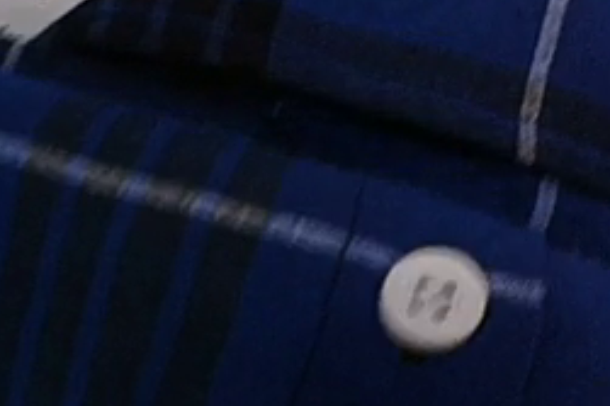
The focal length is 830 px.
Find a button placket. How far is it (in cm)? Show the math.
Position in the image: (433, 300)
Edge pixels: (380, 300), (487, 300)
Apparent size = 487 - 380 = 107 px
Real size ≈ 1.3 cm
Depth = focal length × real size / apparent size = 830 × 1.3 / 107 = 10.1 cm
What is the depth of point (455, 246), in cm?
9.5
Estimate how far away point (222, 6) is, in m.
0.129
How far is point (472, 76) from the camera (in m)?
0.120
